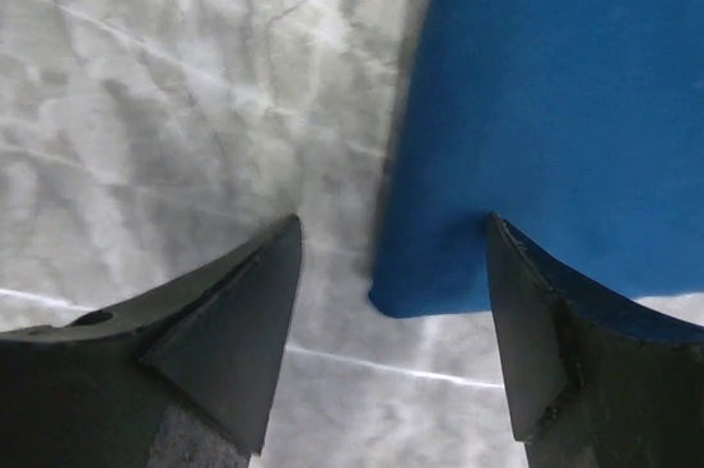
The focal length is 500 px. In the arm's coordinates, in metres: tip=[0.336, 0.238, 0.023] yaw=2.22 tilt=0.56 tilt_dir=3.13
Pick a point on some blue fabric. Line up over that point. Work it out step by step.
Blue fabric: pixel (609, 84)
Spot straight below the gripper: (386, 220)
Error right in the picture ≈ 0.069 m
Error up in the picture ≈ 0.038 m
Picture right, in the arm's axes = (cos(yaw), sin(yaw)) = (cos(2.22), sin(2.22)) = (-0.605, 0.797)
Picture up, in the arm's axes = (-sin(yaw), cos(yaw)) = (-0.797, -0.605)
Move = error right × picture right + error up × picture up = 0.069 × (-0.605, 0.797) + 0.038 × (-0.797, -0.605) = (-0.072, 0.032) m
New position = tip + move = (0.336, 0.238) + (-0.072, 0.032) = (0.264, 0.270) m
Distance to move = √((-0.072)² + 0.032²) = 0.079 m
Lined up already (within 0.02 m)? 0.079 ≥ 0.02, so no
